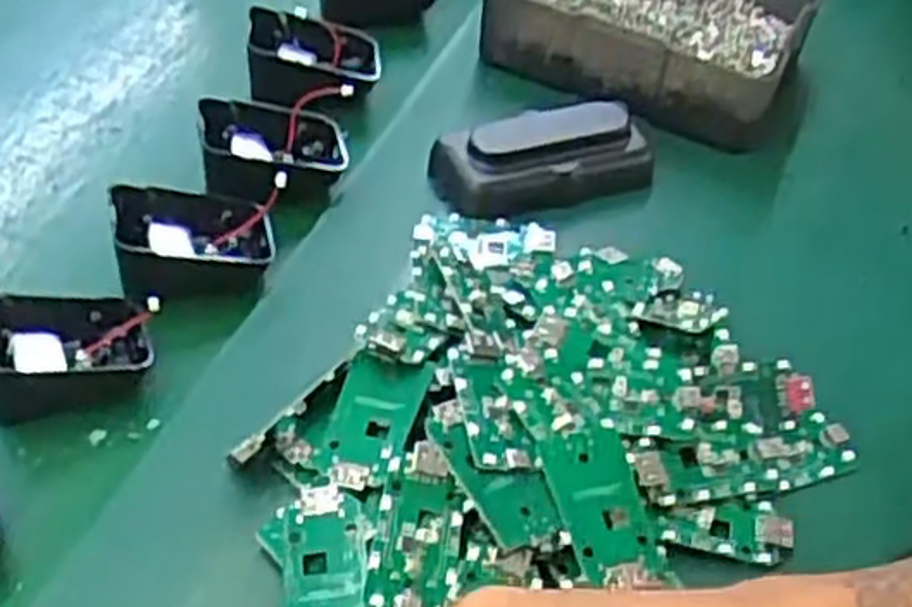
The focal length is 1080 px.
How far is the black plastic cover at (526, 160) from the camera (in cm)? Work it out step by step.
Endpoints: (428, 180), (646, 140)
Real span ≈ 10.7 cm
Span in the image = √((646 - 428)² + (180 - 140)²) = 222 px
Depth = focal length × real span / span in the image = 1080 × 10.7 / 222 = 52.1 cm
